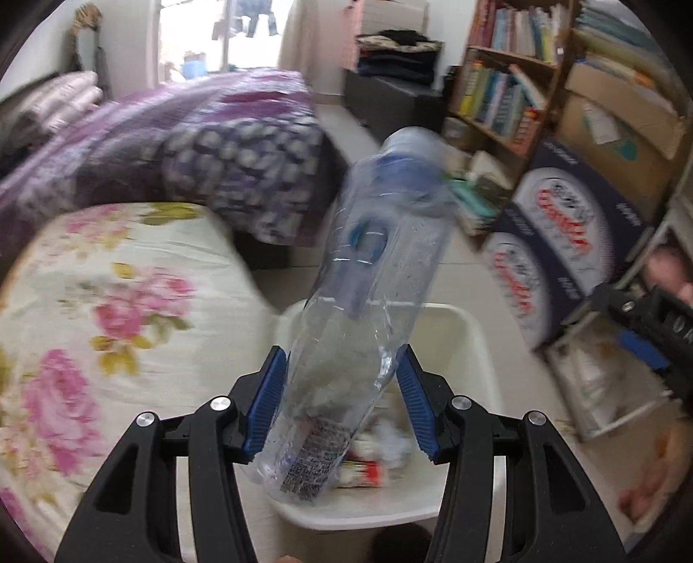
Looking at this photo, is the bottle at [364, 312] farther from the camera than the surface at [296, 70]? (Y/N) N
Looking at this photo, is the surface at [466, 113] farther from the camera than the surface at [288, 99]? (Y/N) Y
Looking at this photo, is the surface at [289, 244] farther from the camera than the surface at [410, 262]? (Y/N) Y
